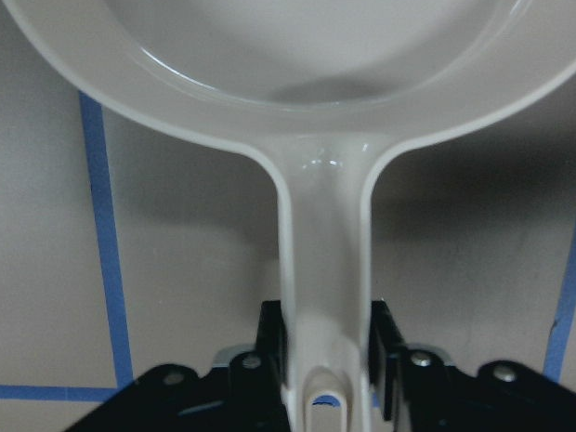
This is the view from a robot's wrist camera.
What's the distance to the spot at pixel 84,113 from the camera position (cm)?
20.1 centimeters or so.
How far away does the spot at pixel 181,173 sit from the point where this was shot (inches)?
I'd estimate 8.2 inches.
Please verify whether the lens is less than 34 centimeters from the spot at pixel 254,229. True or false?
true
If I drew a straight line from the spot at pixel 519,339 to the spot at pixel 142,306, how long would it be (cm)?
Somewhere around 20.1 centimeters.
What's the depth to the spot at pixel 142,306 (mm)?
It's about 228 millimeters away.
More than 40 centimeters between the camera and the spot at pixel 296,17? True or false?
false
